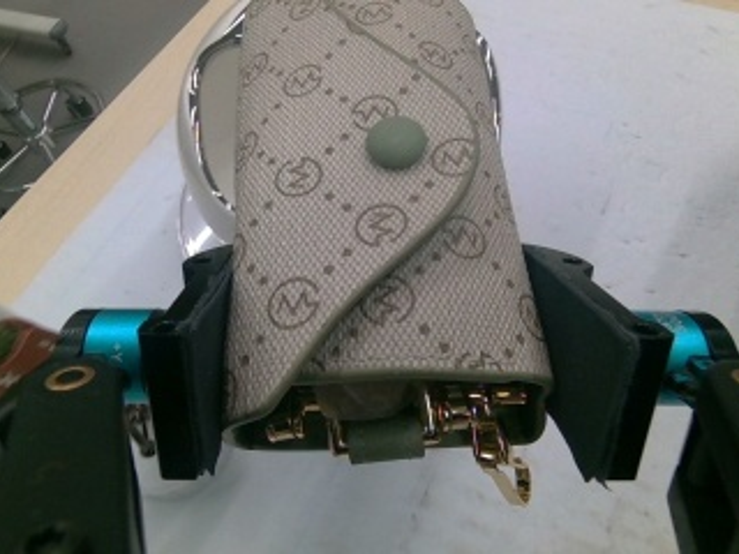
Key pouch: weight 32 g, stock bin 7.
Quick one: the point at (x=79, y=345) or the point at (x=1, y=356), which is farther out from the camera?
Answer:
The point at (x=1, y=356).
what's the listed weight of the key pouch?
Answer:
32 g
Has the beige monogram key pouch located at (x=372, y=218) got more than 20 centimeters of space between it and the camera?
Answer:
No.
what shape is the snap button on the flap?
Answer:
Round, slightly domed
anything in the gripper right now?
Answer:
Yes, it's holding a beige monogram-patterned key pouch between its two black pads.
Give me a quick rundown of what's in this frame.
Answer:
A beige patterned key pouch with a green snap and gold-coloured metal hardware is between two black gripper pads with teal parts on the arms. Behind it is a shiny chrome-rimmed object on a white surface with a light wood edge. The wheeled base of a chair or stand shows on the floor at the upper left.
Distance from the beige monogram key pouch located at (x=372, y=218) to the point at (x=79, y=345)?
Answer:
5.4 centimeters.
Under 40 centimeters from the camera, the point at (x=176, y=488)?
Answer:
Yes.
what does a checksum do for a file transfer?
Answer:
It lets you check whether the data got changed or corrupted along the way.
